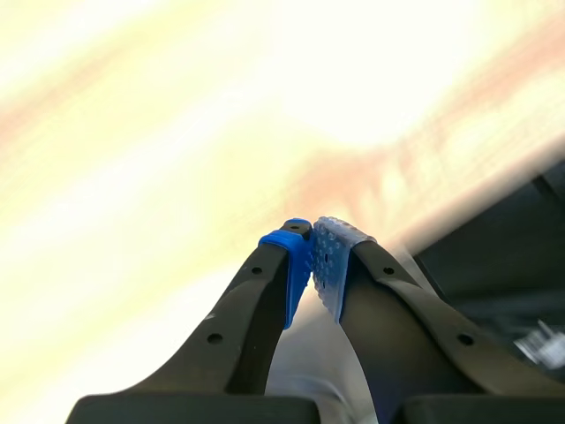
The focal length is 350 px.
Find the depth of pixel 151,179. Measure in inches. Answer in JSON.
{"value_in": 7.8}
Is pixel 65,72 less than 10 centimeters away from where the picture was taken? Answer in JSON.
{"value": false}
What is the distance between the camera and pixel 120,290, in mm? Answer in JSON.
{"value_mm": 191}
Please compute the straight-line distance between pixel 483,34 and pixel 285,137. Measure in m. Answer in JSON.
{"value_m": 0.117}
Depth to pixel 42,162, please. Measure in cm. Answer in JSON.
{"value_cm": 20.8}
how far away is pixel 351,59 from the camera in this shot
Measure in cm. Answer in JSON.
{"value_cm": 19.0}
